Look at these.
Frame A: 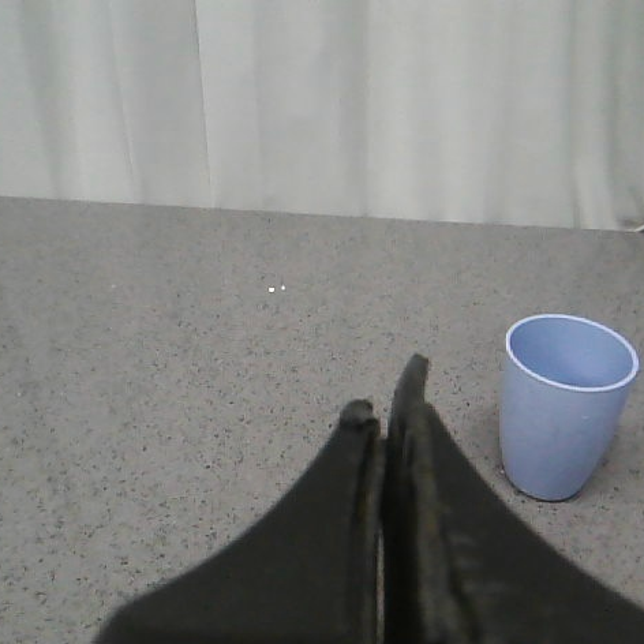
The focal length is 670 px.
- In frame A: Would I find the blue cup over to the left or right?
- Right.
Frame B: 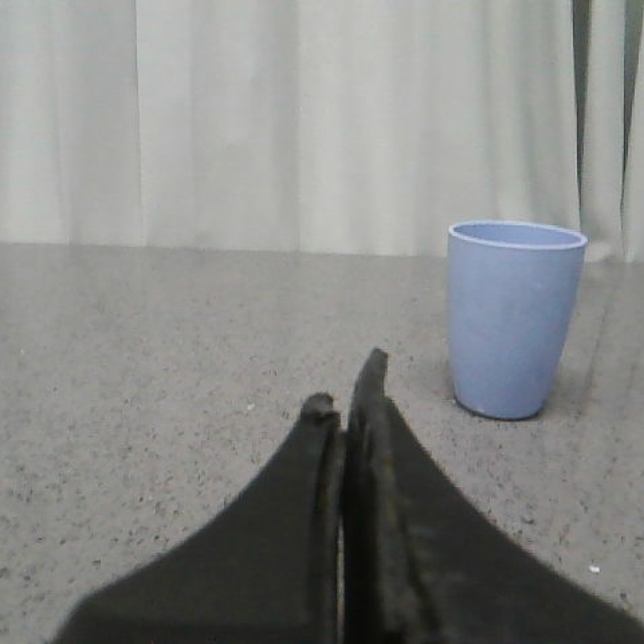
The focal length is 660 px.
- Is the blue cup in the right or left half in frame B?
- Right.
